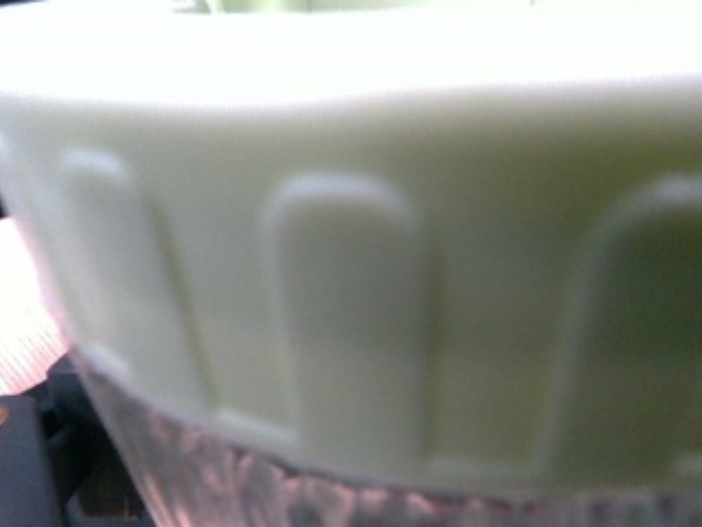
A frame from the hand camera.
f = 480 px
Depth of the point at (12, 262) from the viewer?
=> approx. 372 mm
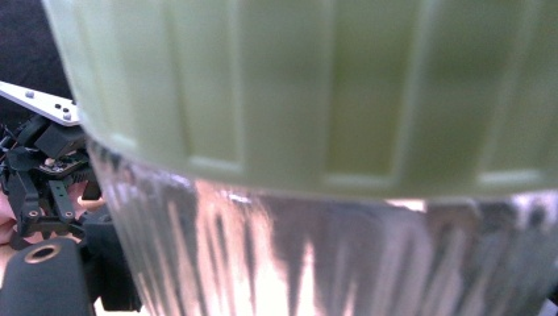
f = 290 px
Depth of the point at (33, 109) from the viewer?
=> approx. 241 mm
